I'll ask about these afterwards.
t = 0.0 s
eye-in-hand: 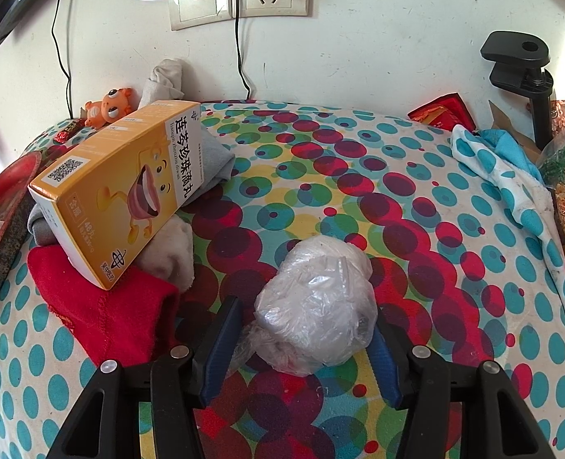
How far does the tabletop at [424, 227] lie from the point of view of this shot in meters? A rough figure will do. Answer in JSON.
{"result_m": 0.16}
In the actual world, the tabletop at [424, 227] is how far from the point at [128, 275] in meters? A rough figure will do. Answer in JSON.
{"result_m": 0.18}
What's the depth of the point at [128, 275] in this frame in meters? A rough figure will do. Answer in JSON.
{"result_m": 0.09}
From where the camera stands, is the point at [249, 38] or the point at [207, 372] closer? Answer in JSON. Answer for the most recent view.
{"result": "point at [207, 372]"}
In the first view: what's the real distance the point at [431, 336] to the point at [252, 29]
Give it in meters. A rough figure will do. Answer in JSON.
{"result_m": 0.33}
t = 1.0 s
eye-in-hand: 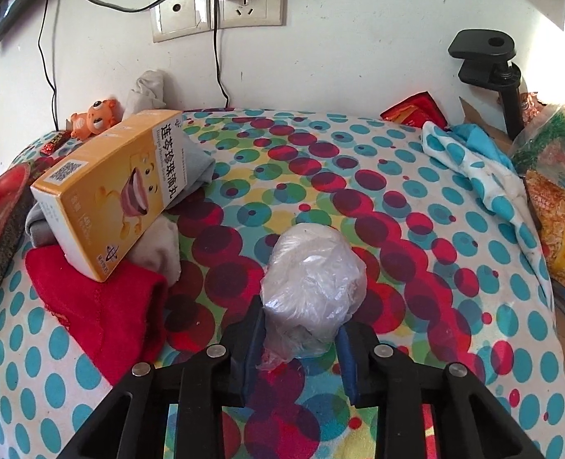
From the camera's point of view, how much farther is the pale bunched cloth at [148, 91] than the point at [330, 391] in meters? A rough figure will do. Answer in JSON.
{"result_m": 0.16}
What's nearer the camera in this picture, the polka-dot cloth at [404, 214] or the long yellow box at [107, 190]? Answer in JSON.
{"result": "long yellow box"}
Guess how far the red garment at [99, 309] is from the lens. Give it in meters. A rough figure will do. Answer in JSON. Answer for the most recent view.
{"result_m": 0.09}
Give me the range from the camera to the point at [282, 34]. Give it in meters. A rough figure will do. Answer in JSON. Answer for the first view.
{"result_m": 0.23}
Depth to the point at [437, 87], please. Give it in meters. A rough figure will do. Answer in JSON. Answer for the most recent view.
{"result_m": 0.25}
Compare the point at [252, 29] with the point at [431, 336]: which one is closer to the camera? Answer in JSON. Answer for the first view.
{"result": "point at [431, 336]"}
